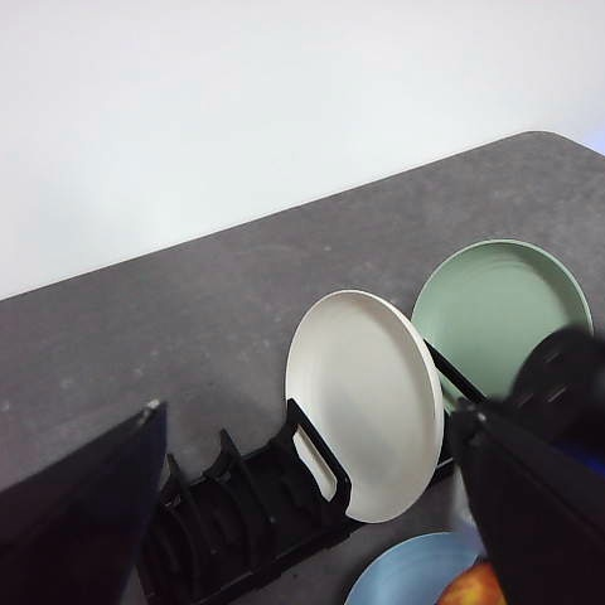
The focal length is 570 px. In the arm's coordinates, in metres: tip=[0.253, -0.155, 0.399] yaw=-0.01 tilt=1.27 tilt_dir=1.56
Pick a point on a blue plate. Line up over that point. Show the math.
Blue plate: at (411, 574)
Going straight down, the gripper lands: below the image
Offset right in the image ≈ 0.075 m
Offset up in the image ≈ 0.159 m
Image right, in the arm's axes = (cos(yaw), sin(yaw)) = (cos(-0.01), sin(-0.01)) = (1.000, -0.010)
Image up, in the arm's axes = (-sin(yaw), cos(yaw)) = (0.010, 1.000)
Move = offset right × image right + offset up × image up = 0.075 × (1.000, -0.010) + 0.159 × (0.010, 1.000) = (0.077, 0.158) m
Target = tip + move = (0.253, -0.155) + (0.077, 0.158) = (0.330, 0.003) m
Length of the move = √(0.077² + 0.158²) = 0.176 m
Lined up before moving (within 0.02 m)? 0.176 ≥ 0.02, so no
